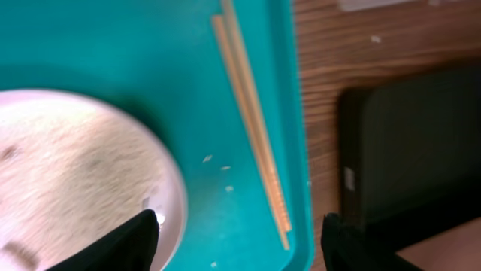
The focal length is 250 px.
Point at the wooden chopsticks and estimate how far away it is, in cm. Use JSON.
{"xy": [252, 120], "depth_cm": 22.2}
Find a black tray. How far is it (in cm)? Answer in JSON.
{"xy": [406, 143], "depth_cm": 28.3}
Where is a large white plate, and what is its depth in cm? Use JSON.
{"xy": [68, 173], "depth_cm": 18.4}
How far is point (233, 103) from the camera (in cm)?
21.4
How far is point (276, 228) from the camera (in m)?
0.26
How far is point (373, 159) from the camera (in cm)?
27.5
